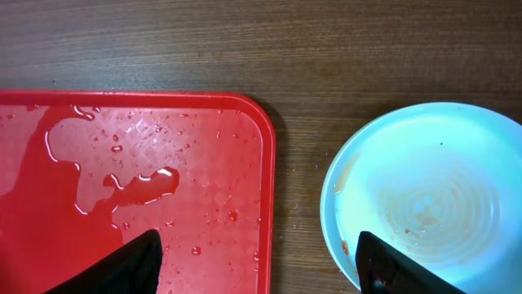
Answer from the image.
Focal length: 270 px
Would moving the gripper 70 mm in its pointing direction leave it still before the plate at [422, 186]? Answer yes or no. yes
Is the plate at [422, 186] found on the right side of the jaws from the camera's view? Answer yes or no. yes
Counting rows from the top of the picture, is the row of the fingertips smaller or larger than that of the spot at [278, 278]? smaller
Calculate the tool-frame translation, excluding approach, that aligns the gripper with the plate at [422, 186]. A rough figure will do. right 151 mm and down 64 mm
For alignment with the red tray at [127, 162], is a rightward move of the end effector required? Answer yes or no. no
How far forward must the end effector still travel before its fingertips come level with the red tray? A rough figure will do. 176 mm
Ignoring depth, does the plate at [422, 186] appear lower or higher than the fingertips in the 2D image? higher
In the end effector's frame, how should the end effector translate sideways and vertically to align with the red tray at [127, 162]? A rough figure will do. left 141 mm and down 62 mm
